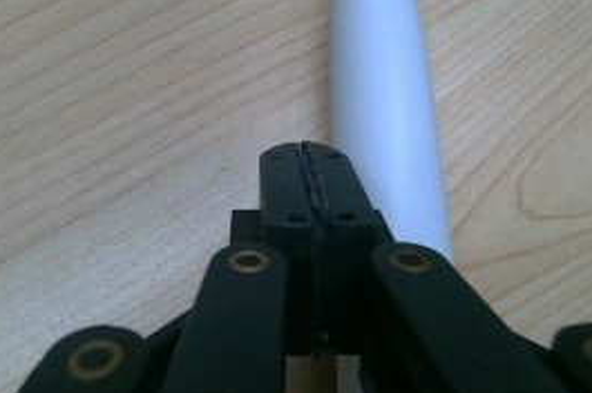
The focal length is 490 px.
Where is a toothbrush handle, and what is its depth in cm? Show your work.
Position in the image: (387, 99)
Opposite edges: (331, 82), (428, 70)
Span in pixels = sqrt((428 - 331)^2 + (82 - 70)^2) = 98 px
Actual span ≈ 2.4 cm
Depth = focal length * actual span / span in pixels = 490 * 2.4 / 98 = 12.0 cm
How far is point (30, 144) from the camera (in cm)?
12.9
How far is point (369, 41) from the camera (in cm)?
12.1
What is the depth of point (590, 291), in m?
0.118
